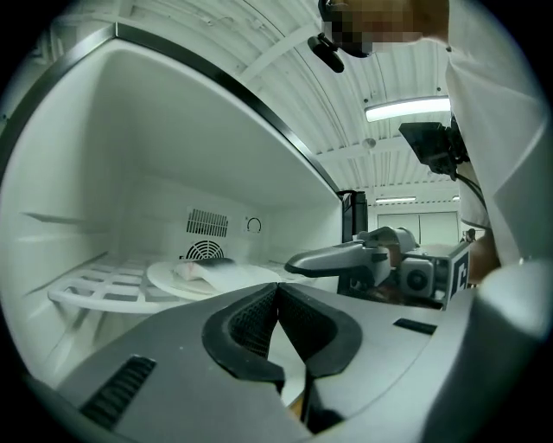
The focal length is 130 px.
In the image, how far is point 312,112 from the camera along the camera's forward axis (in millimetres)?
2848

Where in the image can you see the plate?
(165, 281)

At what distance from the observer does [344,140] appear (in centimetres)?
367.9

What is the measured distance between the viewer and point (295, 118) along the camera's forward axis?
312.1 centimetres

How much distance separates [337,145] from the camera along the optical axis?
3973 millimetres

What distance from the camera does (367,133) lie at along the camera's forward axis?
312.8cm

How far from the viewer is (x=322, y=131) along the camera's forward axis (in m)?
3.466

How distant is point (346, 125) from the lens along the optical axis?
3050 mm
